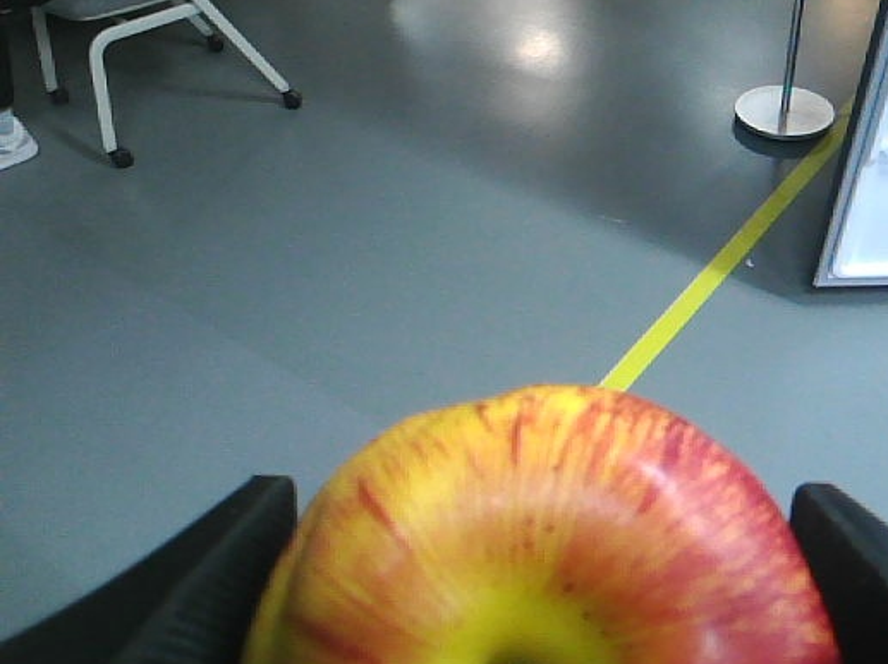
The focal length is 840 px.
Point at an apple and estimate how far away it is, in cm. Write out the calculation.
Pixel: (547, 585)
Edges: (273, 576), (811, 576)
Size in the image = 811 - 273 = 538 px
Actual size ~ 6.0 cm
Depth = focal length * actual size / size in the image = 840 * 6.0 / 538 = 9.4 cm
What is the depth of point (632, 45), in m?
2.798
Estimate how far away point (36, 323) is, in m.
1.887
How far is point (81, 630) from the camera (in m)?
0.077
